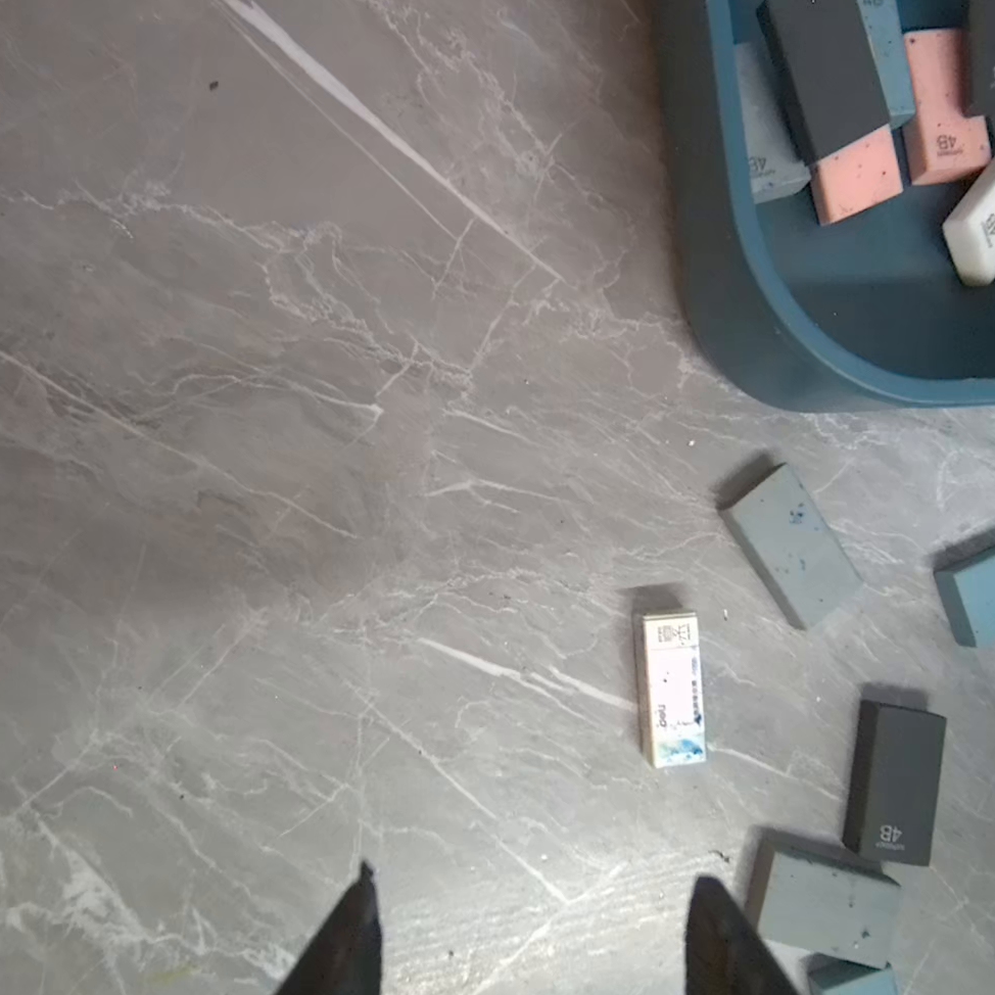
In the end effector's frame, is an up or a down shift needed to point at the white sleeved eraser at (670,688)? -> down
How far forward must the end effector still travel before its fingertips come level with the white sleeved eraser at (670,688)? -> 10.1 centimeters
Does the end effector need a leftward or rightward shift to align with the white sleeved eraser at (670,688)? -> right
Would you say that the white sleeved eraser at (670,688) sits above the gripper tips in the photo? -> yes
